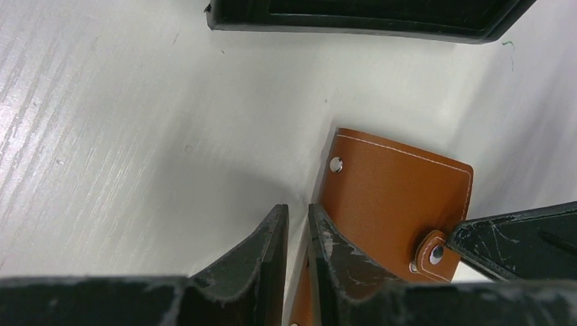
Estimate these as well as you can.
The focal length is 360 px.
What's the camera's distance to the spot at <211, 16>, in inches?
4.0in
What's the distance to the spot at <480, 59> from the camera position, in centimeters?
18.8cm
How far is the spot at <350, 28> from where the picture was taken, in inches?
4.7in
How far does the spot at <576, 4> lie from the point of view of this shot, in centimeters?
21.5cm
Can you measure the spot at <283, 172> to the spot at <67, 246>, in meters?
0.080m
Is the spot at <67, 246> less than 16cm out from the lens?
Yep
